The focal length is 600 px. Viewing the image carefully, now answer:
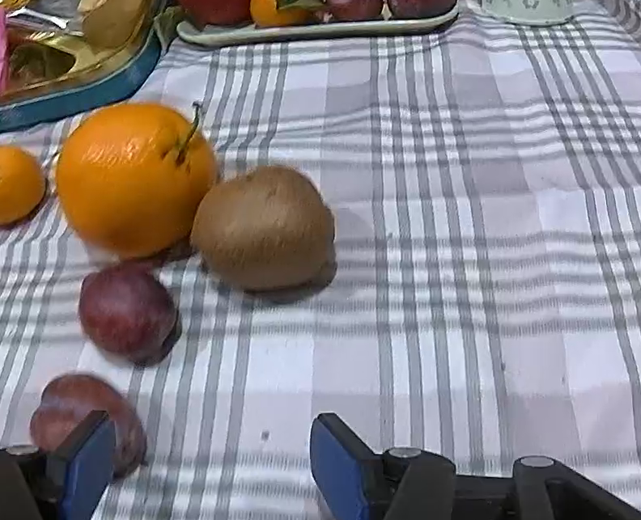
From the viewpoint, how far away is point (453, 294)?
238mm

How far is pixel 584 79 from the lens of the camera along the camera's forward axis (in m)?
0.32

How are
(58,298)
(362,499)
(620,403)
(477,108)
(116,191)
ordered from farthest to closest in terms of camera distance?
(477,108)
(58,298)
(116,191)
(620,403)
(362,499)

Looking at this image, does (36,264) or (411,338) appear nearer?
(411,338)

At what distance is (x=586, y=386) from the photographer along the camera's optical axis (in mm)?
206

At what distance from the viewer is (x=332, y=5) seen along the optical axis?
0.35 metres

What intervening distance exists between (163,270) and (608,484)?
20.4 cm

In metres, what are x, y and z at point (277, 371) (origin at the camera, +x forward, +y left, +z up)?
(0.228, 0.016, -0.042)

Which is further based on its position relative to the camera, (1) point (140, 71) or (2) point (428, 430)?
(1) point (140, 71)

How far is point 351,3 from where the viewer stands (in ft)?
1.13

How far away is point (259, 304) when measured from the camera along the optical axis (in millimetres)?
248

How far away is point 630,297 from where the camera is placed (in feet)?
0.74

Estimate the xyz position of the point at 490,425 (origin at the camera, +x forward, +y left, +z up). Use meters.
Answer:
(0.200, -0.061, -0.057)

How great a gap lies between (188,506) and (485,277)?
5.72 inches

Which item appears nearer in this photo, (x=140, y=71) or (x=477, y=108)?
(x=477, y=108)

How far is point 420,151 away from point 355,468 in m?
0.21

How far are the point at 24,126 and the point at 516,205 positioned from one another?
0.30m

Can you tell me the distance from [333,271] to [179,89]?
0.540ft

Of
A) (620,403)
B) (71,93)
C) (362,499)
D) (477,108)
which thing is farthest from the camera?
(71,93)

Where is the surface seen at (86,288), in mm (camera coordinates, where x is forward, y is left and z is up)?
(228, 93, -11)

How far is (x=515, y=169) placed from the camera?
278mm

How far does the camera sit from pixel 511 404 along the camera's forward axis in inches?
8.08

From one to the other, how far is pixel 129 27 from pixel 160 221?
0.19m
